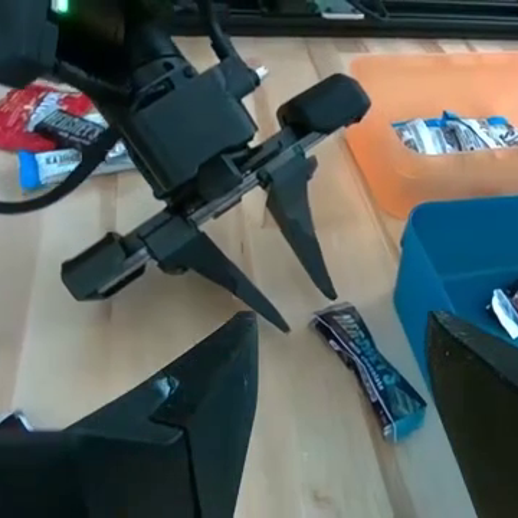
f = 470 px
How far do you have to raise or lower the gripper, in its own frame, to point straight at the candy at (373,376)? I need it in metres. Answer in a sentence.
The up/down move of the end effector in its own frame that lines it up with the candy at (373,376) is 0.089 metres down.
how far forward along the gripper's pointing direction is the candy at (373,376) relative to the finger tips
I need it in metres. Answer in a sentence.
Along where the gripper points, the separation between its tips and the candy at (373,376) is 0.112 metres.
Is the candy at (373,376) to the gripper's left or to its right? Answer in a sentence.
Relative to the gripper, the candy at (373,376) is on the right.
